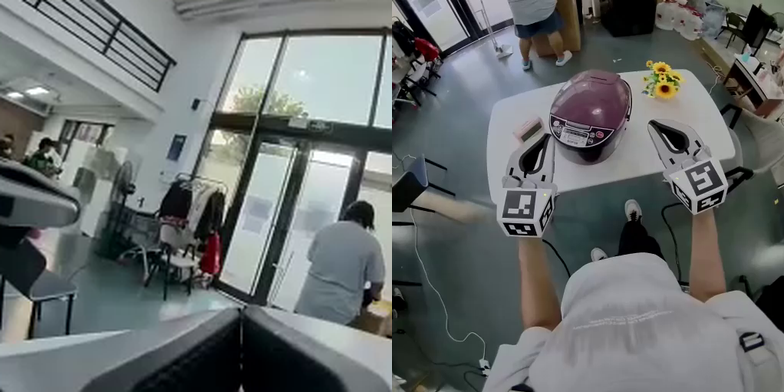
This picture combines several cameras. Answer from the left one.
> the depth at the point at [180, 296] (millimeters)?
3389
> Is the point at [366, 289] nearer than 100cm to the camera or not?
No
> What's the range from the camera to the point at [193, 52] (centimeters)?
499.5
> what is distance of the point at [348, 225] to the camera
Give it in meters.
1.630
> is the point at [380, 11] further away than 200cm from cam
Yes
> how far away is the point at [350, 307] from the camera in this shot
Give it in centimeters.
152.4
